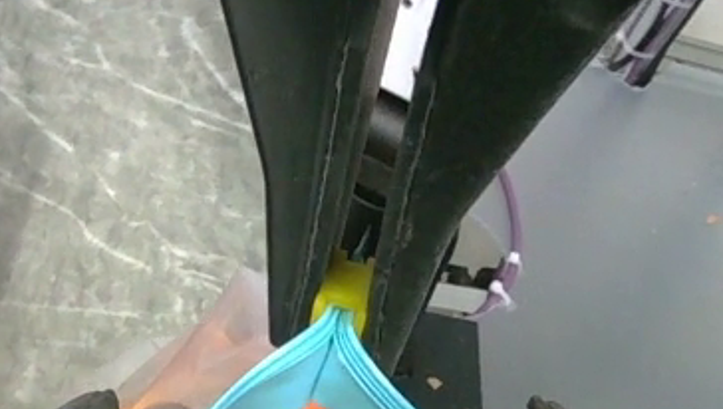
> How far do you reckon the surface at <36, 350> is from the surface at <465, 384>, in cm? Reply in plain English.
Roughly 24.6 cm.
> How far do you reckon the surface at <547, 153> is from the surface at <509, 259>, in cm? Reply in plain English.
Roughly 13.3 cm.
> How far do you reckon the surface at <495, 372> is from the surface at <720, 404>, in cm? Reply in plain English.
Roughly 16.3 cm.
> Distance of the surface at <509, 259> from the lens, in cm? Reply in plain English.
Its depth is about 58.0 cm.
